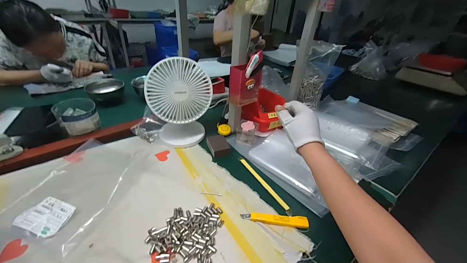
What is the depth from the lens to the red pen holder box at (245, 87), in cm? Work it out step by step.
Edge pixels: (245, 64), (245, 105)
Physical size parallel to the image plane ≈ 11.1 cm
Apparent size = 105 - 64 = 41 px
Focal length ≈ 200 px
Distance from the camera = focal length · physical size / apparent size = 200 · 11.1 / 41 = 54.1 cm
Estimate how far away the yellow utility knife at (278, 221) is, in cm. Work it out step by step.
Edge pixels: (240, 216), (309, 223)
Physical size parallel to the image plane ≈ 13.6 cm
Apparent size = √((309 - 240)² + (223 - 216)²) = 69 px
Distance from the camera = focal length · physical size / apparent size = 200 · 13.6 / 69 = 39.4 cm
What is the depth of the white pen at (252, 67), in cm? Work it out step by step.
Edge pixels: (257, 54), (246, 77)
Physical size parallel to the image plane ≈ 6.6 cm
Apparent size = √((257 - 246)² + (77 - 54)²) = 25 px
Distance from the camera = focal length · physical size / apparent size = 200 · 6.6 / 25 = 52.8 cm
